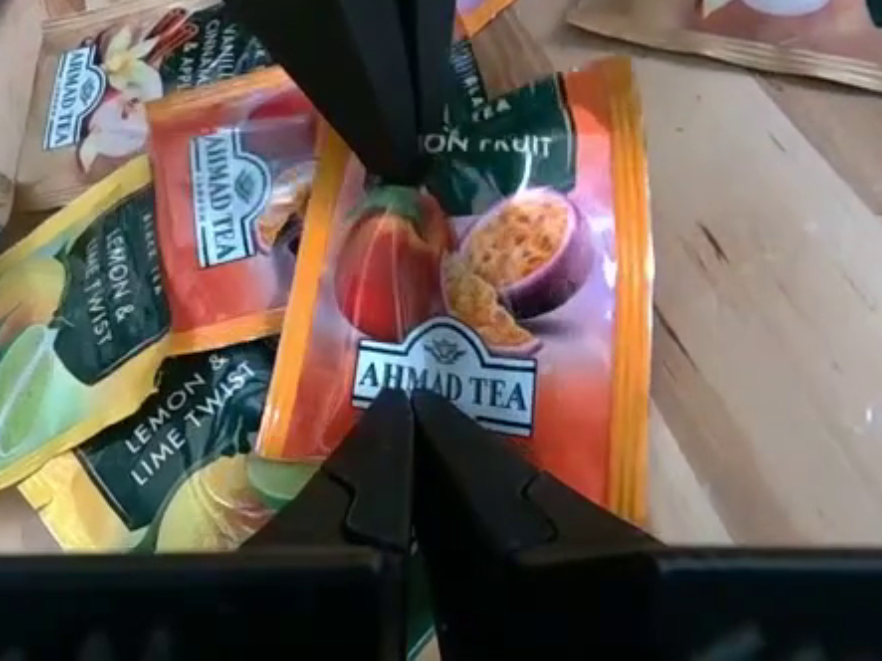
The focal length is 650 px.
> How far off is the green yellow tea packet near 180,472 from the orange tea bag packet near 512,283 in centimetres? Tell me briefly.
Somewhere around 7 cm.
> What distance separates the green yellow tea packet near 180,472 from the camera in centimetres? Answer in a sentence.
I'd estimate 12 cm.
